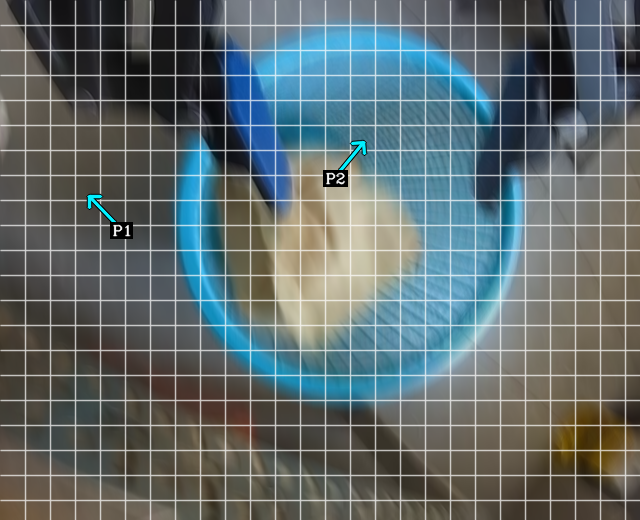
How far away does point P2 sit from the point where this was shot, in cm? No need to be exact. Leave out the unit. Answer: 36
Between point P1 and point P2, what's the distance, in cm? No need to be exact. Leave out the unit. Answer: 30
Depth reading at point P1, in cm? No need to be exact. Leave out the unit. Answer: 37
